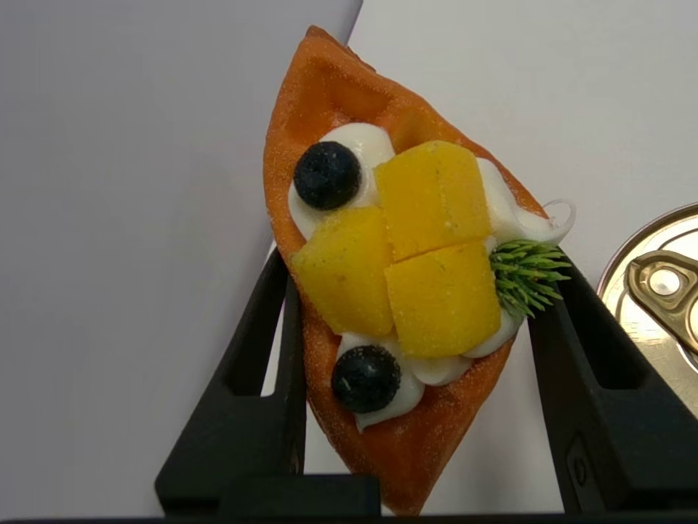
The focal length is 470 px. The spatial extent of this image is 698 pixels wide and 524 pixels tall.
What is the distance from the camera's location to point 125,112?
0.159 metres

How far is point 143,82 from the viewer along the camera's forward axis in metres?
0.162

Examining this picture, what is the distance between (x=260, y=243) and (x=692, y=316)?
0.552ft

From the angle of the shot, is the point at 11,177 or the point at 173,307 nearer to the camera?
the point at 11,177

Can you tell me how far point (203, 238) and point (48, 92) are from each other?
0.071m

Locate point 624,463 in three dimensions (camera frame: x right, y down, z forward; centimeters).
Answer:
(4.1, 3.0, 6.5)

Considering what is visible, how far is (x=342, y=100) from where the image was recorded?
11.3 centimetres

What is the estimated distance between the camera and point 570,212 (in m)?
0.158

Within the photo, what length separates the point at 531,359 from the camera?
5.98 inches

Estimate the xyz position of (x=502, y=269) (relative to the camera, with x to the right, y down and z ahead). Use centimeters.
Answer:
(3.2, 0.2, 9.7)

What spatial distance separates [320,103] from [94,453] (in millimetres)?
144

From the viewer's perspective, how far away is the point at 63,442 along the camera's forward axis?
0.525 feet

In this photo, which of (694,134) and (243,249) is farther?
(243,249)

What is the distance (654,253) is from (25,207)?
17.3 cm

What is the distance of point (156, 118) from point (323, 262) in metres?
0.108

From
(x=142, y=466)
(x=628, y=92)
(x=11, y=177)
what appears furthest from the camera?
(x=142, y=466)

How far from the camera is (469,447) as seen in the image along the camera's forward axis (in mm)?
152

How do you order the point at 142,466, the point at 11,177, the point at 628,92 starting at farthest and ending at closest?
1. the point at 142,466
2. the point at 628,92
3. the point at 11,177

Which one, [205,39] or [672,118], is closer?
[672,118]

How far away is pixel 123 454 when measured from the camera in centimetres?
17.9

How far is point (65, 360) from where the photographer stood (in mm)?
156

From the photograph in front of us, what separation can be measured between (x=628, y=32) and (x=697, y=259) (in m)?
0.110

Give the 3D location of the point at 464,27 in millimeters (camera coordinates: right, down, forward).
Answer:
(52, -106, 208)
